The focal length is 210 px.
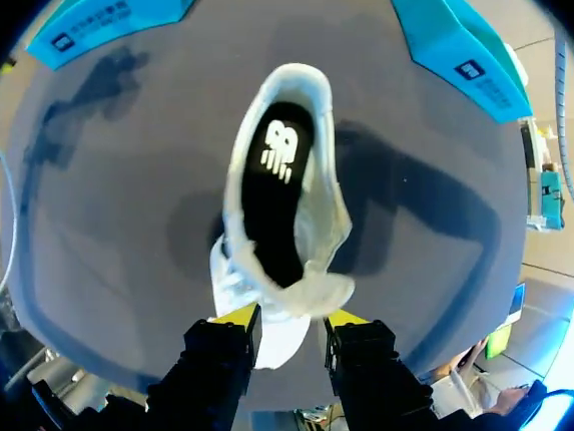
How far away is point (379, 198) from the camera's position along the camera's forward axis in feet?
0.840

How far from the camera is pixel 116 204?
7.98 inches

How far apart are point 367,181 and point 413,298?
0.665 feet

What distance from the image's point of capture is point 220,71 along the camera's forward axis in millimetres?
216

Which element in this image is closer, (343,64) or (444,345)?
(343,64)

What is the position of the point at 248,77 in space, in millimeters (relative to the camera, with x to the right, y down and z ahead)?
(-48, -174, 222)

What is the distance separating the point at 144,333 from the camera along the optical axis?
8.36 inches

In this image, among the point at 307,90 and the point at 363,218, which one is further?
the point at 363,218

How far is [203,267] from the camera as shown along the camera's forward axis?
0.738 ft

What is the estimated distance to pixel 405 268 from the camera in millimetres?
269

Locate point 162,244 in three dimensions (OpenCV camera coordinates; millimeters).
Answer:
(-146, 32, 216)

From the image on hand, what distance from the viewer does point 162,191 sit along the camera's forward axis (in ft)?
0.701

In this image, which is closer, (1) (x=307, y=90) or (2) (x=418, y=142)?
(1) (x=307, y=90)

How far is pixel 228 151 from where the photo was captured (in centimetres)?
22.4

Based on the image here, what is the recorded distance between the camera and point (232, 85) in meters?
0.220

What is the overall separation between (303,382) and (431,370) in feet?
1.104

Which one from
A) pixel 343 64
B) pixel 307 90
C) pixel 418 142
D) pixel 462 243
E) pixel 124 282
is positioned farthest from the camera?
pixel 462 243

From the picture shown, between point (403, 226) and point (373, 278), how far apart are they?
0.278 feet

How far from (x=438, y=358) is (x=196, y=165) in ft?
1.959

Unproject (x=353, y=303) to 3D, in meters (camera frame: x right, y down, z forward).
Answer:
(0.089, 0.118, 0.257)

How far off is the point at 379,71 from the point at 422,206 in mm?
221

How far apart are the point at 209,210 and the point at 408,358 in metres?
0.426

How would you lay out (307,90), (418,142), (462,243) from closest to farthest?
(307,90) < (418,142) < (462,243)
